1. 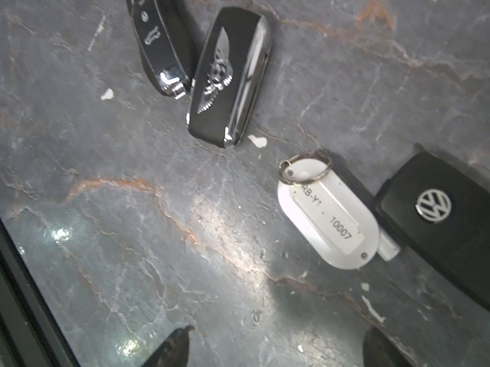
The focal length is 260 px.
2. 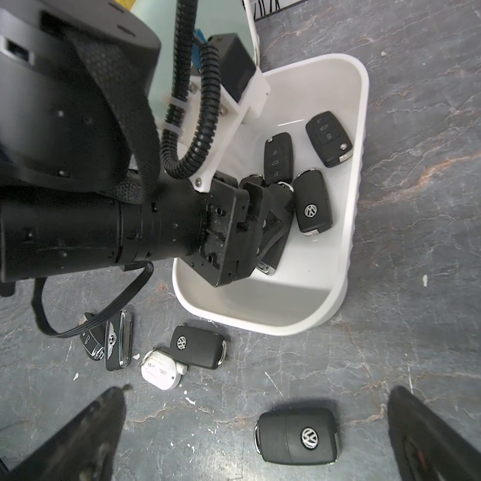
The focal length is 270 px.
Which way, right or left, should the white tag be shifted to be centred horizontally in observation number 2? right
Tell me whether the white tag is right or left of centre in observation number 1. right
